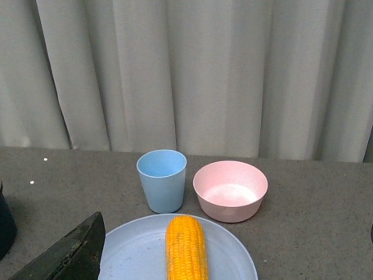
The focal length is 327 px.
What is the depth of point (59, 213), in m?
0.536
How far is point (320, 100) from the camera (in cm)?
62.7
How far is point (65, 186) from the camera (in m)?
0.595
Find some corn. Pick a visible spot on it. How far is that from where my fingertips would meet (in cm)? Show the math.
Where the fingertips would meet: pixel (230, 220), depth ~ 10.0 cm
Corn: pixel (189, 273), depth ~ 37.4 cm
Ahead = object depth - fingertip depth = 37.4 - 10.0 = 27.4 cm
Right of the fingertips ~ -2.6 cm
Down from the fingertips ~ 12.3 cm
Straight-line distance = sqrt(ahead**2 + right**2 + down**2) = sqrt(27.4**2 + (-2.6)**2 + 12.3**2) = 30.1 cm
